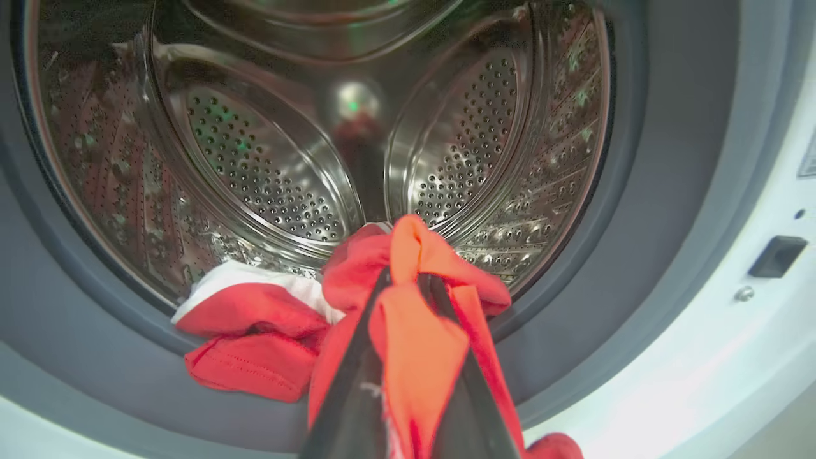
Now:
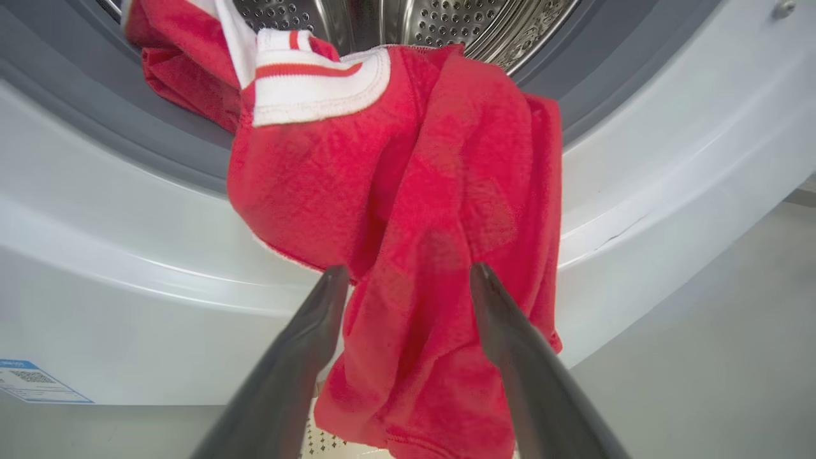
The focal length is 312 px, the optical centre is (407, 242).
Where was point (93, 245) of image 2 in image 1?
out of view
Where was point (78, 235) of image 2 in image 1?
out of view
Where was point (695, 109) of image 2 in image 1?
[637, 361]
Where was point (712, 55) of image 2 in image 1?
[641, 330]
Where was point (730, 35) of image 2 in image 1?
[654, 316]
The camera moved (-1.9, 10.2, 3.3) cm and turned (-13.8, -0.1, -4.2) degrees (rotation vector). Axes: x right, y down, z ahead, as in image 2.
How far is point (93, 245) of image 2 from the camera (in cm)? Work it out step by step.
In image 1: out of view, so can't triangulate
Estimated depth ≈ 17.2 cm
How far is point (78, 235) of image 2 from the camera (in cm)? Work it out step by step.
In image 1: out of view, so can't triangulate
Estimated depth ≈ 16.7 cm
